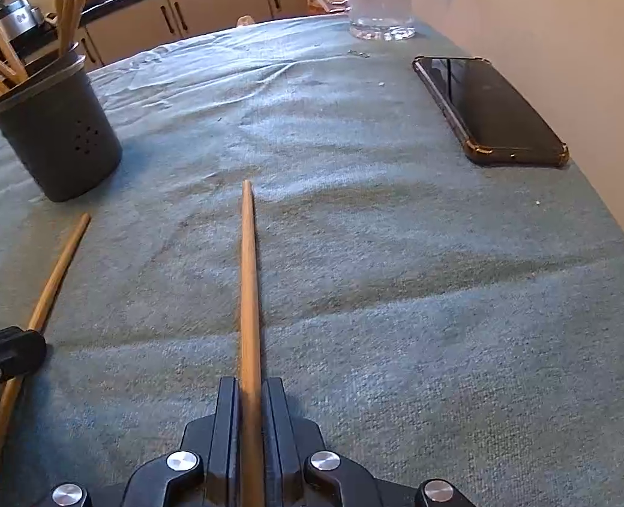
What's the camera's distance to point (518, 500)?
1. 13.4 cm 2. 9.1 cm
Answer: 2
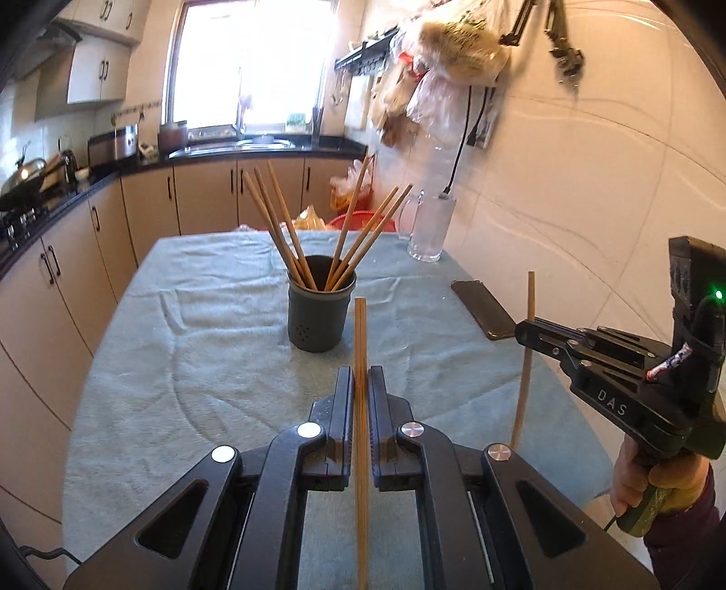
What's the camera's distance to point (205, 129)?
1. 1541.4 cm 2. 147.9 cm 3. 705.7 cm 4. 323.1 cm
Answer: 2
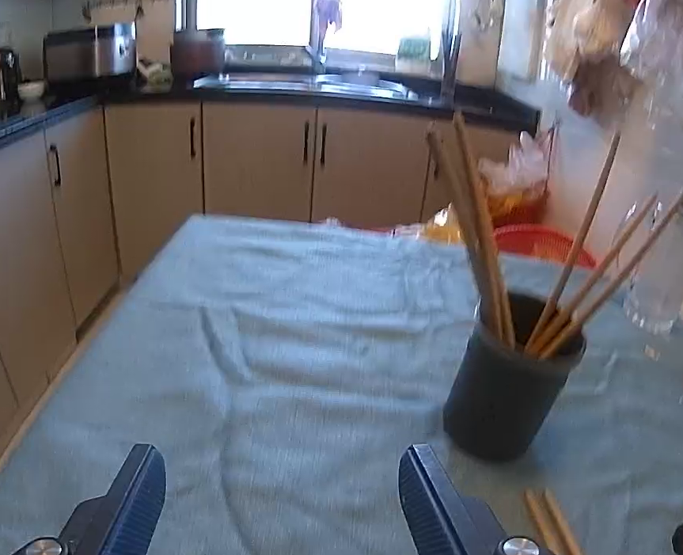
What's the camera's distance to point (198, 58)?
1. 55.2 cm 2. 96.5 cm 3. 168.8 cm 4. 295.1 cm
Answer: 3
